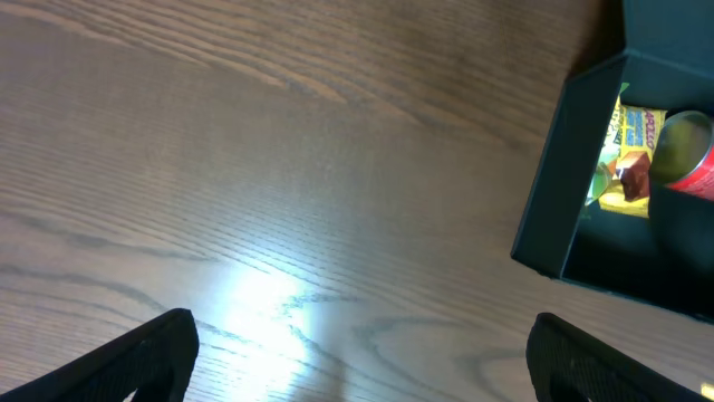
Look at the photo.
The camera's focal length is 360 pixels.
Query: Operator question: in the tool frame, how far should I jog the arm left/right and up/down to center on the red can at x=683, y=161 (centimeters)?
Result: right 27.5 centimeters, down 3.2 centimeters
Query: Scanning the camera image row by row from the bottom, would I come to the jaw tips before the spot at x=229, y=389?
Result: no
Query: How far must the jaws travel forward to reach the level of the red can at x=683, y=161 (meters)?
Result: 0.219 meters
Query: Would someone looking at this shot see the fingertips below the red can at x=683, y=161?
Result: yes
